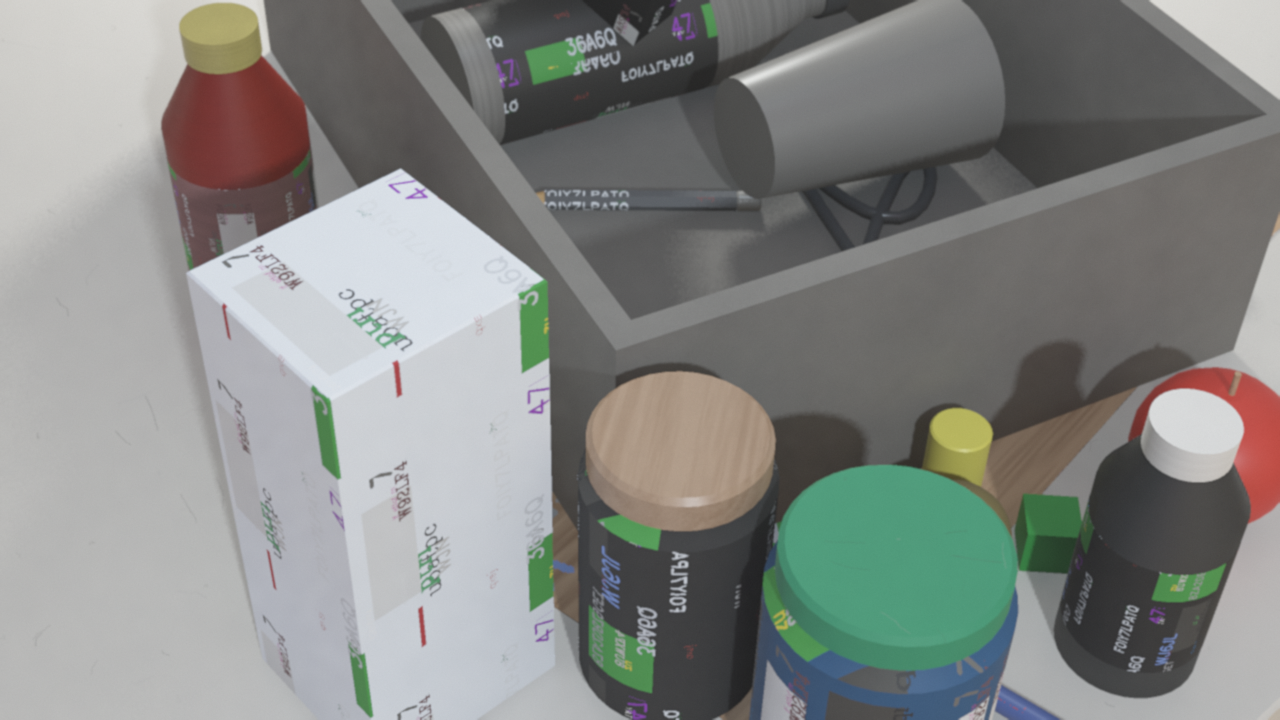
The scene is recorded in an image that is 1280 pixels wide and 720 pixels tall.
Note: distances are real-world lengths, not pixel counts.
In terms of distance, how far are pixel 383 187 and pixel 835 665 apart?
199 mm

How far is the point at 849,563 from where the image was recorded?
535 millimetres

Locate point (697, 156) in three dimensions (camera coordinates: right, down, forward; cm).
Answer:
(2.8, -9.8, 86.9)

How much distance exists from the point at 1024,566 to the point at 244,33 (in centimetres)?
35.9

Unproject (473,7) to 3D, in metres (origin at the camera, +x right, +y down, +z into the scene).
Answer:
(-0.078, -0.165, 0.842)

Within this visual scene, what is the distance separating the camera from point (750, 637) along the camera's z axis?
60.9cm

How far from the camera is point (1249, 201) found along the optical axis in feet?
2.34

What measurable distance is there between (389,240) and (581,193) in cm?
30.3

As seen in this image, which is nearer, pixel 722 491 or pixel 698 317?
pixel 722 491

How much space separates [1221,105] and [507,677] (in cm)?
36.4

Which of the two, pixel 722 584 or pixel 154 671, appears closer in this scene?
pixel 722 584

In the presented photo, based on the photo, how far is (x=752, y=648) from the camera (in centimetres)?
61.6

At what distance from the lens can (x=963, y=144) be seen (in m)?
0.82

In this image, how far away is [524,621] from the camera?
0.62 m

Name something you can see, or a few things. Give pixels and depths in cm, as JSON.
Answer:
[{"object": "pencil", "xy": [649, 200], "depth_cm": 83.2}, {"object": "jar", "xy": [674, 545], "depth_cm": 56.0}]

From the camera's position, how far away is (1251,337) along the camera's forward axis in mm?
787

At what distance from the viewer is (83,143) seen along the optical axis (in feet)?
2.87

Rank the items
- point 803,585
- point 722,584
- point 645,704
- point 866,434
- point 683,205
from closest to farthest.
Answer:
1. point 803,585
2. point 722,584
3. point 645,704
4. point 866,434
5. point 683,205
